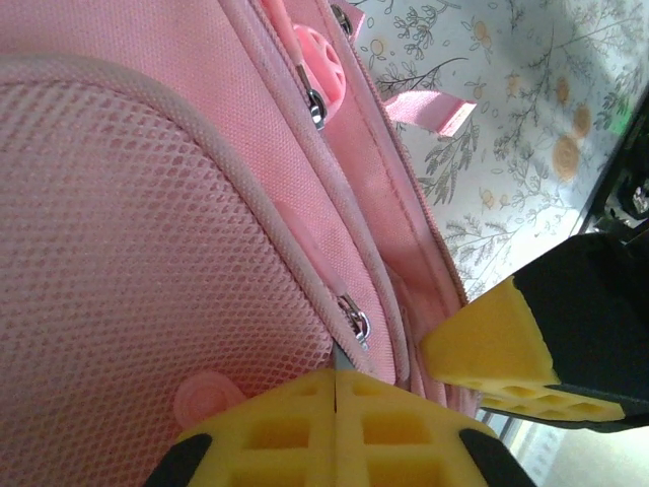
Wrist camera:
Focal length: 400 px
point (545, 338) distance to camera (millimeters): 120
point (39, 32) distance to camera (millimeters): 75
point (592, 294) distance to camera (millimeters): 129
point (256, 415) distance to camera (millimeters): 71
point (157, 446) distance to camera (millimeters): 84
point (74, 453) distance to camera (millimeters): 76
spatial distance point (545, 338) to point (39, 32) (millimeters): 147
